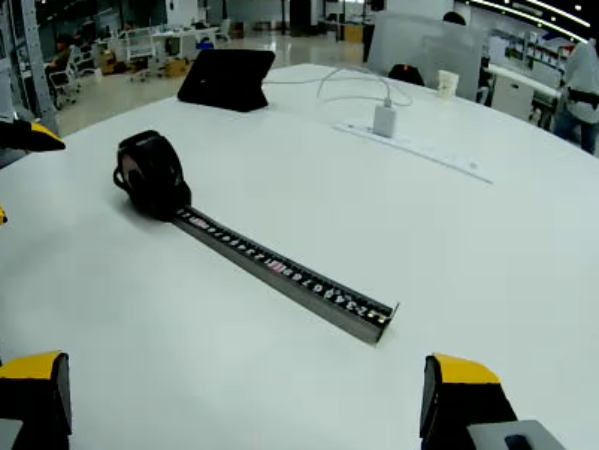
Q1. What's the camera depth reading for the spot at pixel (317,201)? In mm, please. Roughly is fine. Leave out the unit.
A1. 359

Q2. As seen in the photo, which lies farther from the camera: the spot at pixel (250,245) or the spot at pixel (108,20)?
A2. spot at pixel (108,20)

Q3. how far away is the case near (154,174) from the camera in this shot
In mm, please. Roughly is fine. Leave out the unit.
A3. 286

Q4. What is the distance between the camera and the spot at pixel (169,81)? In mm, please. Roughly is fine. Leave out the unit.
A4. 3503

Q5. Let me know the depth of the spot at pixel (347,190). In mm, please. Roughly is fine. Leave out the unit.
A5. 380

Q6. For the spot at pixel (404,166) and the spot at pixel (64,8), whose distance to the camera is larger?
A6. spot at pixel (64,8)

